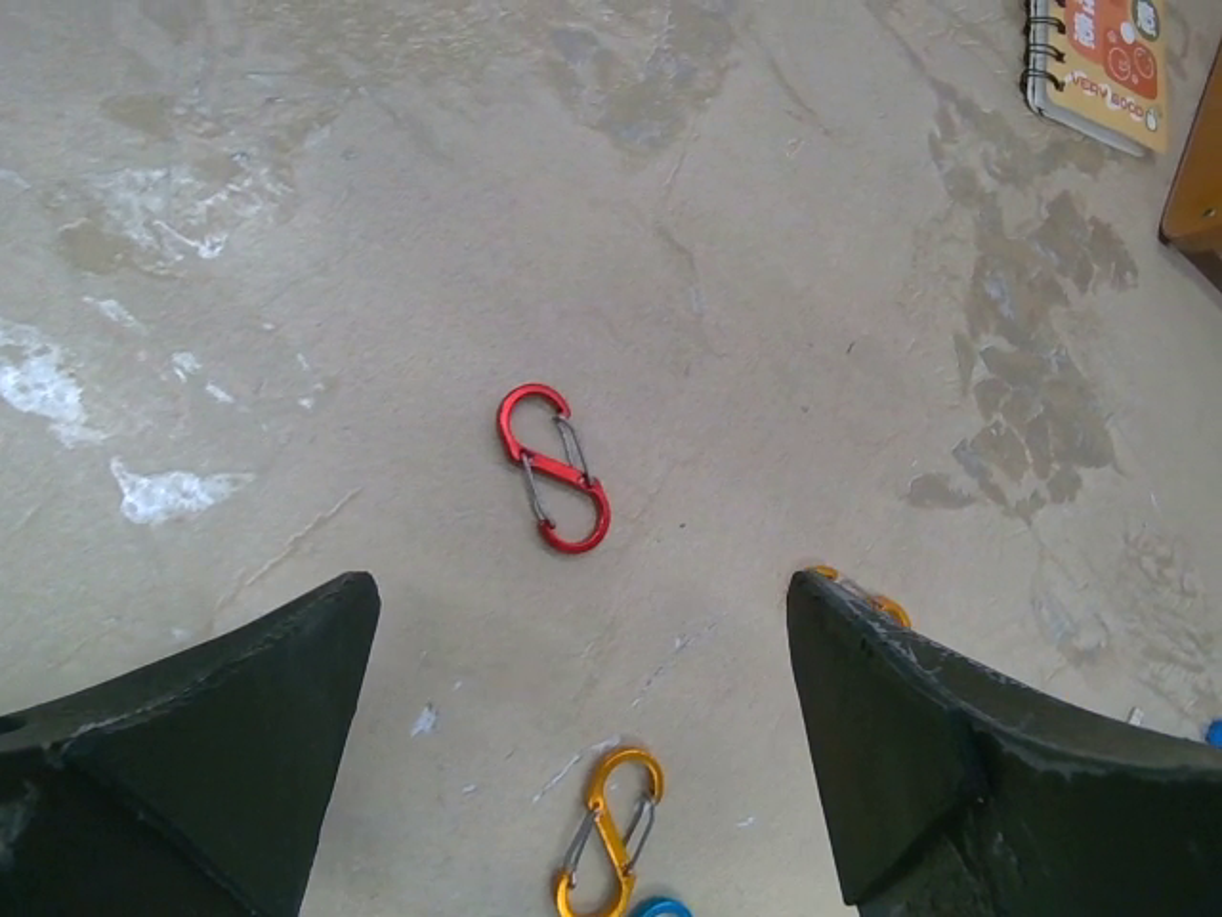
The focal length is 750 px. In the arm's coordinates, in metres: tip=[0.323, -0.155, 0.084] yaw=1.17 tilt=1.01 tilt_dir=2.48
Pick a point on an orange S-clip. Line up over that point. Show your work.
Orange S-clip: pixel (600, 816)
Going straight down, the gripper lands at: (495, 581)
Offset right in the picture ≈ 0.033 m
Offset up in the picture ≈ -0.067 m
Picture right, in the arm's axes = (cos(yaw), sin(yaw)) = (cos(1.17), sin(1.17)) = (0.390, 0.921)
Picture up, in the arm's axes = (-sin(yaw), cos(yaw)) = (-0.921, 0.390)
Move = offset right × picture right + offset up × picture up = 0.033 × (0.390, 0.921) + (-0.067) × (-0.921, 0.390) = (0.075, 0.004) m
New position = tip + move = (0.323, -0.155) + (0.075, 0.004) = (0.398, -0.151) m
Distance to move = √(0.075² + 0.004²) = 0.075 m
Lined up to begin with (within 0.02 m)? 0.075 ≥ 0.02, so no
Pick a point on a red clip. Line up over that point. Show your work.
Red clip: pixel (569, 472)
Going straight down, the gripper lands at: (495, 581)
Offset right in the picture ≈ 0.020 m
Offset up in the picture ≈ 0.031 m
Picture right, in the arm's axes = (cos(yaw), sin(yaw)) = (cos(1.17), sin(1.17)) = (0.390, 0.921)
Picture up, in the arm's axes = (-sin(yaw), cos(yaw)) = (-0.921, 0.390)
Move = offset right × picture right + offset up × picture up = 0.020 × (0.390, 0.921) + 0.031 × (-0.921, 0.390) = (-0.021, 0.031) m
New position = tip + move = (0.323, -0.155) + (-0.021, 0.031) = (0.302, -0.124) m
Distance to move = √((-0.021)² + 0.031²) = 0.037 m
Lined up to begin with (within 0.02 m)? 0.037 ≥ 0.02, so no
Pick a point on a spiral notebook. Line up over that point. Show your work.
Spiral notebook: pixel (1096, 52)
Going straight down, the gripper lands at: (495, 581)
Offset right in the picture ≈ 0.250 m
Offset up in the picture ≈ 0.223 m
Picture right, in the arm's axes = (cos(yaw), sin(yaw)) = (cos(1.17), sin(1.17)) = (0.390, 0.921)
Picture up, in the arm's axes = (-sin(yaw), cos(yaw)) = (-0.921, 0.390)
Move = offset right × picture right + offset up × picture up = 0.250 × (0.390, 0.921) + 0.223 × (-0.921, 0.390) = (-0.108, 0.317) m
New position = tip + move = (0.323, -0.155) + (-0.108, 0.317) = (0.215, 0.162) m
Distance to move = √((-0.108)² + 0.317²) = 0.335 m
Lined up to begin with (within 0.02 m)? 0.335 ≥ 0.02, so no
